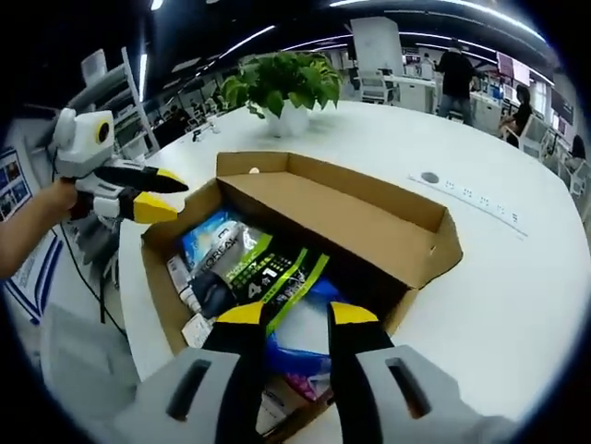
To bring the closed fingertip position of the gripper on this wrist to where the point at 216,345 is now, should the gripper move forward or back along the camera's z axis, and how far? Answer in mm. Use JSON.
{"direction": "back", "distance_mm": 61}

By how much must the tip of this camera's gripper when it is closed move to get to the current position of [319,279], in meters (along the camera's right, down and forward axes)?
(0.008, -0.006, 0.024)

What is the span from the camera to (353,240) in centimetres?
15.6

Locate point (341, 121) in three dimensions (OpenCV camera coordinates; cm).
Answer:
(16.4, -35.3, 63.2)

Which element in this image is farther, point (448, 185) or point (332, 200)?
point (448, 185)

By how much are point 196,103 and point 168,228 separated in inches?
264.88

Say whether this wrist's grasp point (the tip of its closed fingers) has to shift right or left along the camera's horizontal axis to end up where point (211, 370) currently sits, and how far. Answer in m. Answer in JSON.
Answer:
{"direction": "left", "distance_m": 0.041}

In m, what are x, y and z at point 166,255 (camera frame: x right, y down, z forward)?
(-0.202, 0.058, 0.252)

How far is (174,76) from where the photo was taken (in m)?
4.065

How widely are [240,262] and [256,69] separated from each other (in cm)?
48.3

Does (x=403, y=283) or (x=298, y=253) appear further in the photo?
(x=298, y=253)

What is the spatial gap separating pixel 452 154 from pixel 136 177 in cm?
64.8

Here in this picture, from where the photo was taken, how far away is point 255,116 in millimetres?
1030

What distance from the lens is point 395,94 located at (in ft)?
7.653

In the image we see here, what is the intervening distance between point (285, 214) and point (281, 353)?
12.3 cm

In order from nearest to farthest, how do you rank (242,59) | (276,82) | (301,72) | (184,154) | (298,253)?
(298,253) < (301,72) < (276,82) < (184,154) < (242,59)

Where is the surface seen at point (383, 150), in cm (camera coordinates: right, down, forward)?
(21.5, -16.8, 42.3)

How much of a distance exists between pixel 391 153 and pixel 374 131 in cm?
15.8

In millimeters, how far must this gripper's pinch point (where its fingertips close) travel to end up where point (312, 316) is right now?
64

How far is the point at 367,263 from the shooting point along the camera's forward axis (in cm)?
13.0

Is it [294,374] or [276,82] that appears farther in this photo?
[276,82]

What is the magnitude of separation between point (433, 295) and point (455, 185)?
0.815ft

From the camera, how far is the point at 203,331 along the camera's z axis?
0.133m

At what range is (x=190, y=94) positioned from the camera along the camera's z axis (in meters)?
4.725

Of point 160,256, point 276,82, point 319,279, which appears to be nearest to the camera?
point 319,279

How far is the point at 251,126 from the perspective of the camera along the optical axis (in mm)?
840

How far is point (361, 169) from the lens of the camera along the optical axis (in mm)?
374
